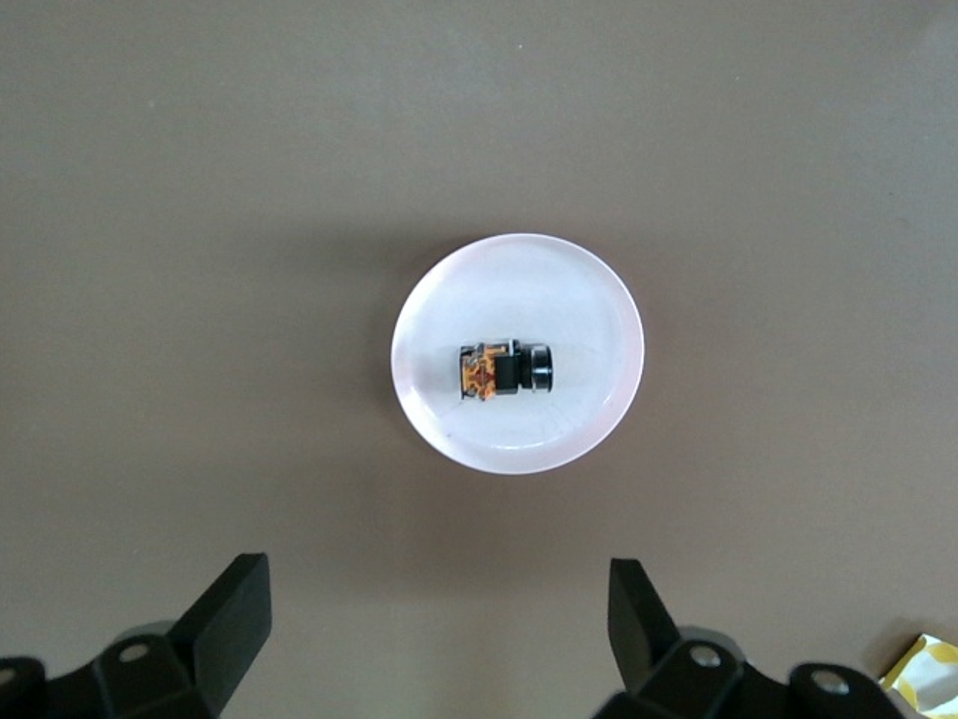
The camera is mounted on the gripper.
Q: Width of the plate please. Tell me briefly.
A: Roughly 0.187m.
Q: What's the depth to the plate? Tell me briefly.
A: The camera is 0.421m from the plate.
